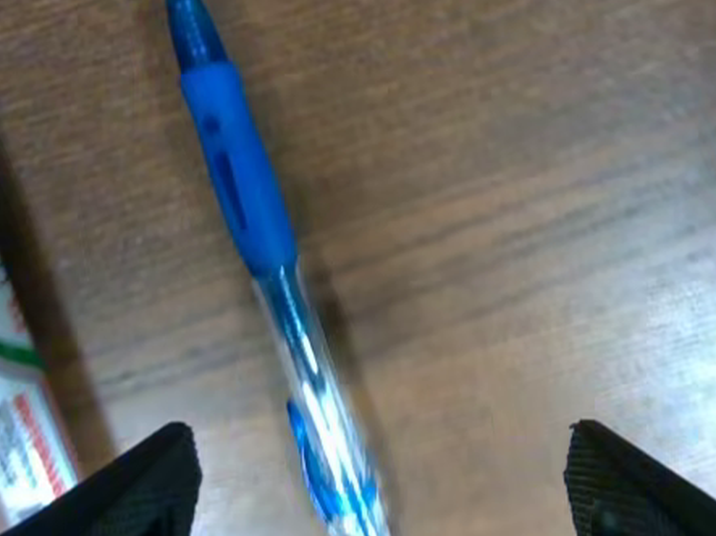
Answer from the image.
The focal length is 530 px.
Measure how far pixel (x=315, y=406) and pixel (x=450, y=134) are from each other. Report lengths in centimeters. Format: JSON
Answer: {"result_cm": 6.7}
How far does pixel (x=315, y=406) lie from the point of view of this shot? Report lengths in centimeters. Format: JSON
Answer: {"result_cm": 12.0}
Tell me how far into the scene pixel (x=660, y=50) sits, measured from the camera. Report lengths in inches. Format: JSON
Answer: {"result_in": 4.2}
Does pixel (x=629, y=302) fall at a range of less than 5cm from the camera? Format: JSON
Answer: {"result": false}
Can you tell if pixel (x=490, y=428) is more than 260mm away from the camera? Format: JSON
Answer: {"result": false}
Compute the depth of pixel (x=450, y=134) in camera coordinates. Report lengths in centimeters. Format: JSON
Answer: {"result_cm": 11.2}
